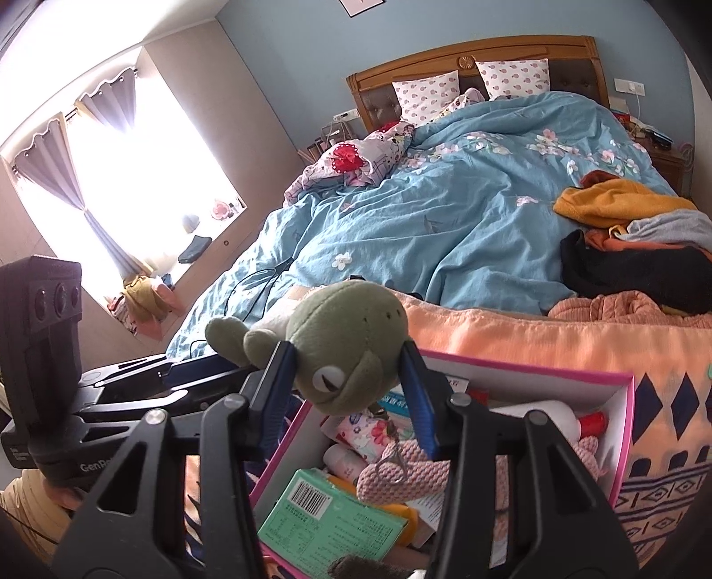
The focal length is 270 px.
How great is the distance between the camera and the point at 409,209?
706 millimetres

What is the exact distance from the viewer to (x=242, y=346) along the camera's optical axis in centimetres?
15.4

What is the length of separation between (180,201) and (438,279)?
230.7 centimetres

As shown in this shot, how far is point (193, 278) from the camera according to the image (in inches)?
76.92

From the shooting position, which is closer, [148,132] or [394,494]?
[394,494]

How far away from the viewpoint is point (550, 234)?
450mm

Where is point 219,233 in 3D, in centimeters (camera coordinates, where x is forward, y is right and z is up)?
(211.8, -105.7, 38.1)

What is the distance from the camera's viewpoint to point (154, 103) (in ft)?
5.021

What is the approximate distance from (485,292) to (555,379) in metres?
0.293

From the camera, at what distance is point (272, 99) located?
7.207 ft

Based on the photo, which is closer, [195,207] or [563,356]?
[563,356]

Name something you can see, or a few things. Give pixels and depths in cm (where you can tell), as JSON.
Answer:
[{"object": "green carton", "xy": [329, 516]}, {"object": "pink-rimmed box", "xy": [525, 372], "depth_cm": 18.0}, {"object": "pink knitted toy", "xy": [414, 471], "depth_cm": 14.2}]

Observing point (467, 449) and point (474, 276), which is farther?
point (474, 276)

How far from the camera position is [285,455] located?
226mm

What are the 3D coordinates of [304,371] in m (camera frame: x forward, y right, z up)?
(0.109, -0.017, -0.039)

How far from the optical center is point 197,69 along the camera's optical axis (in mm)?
1598

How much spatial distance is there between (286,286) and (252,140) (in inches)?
82.75

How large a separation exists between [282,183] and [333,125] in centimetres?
76.7
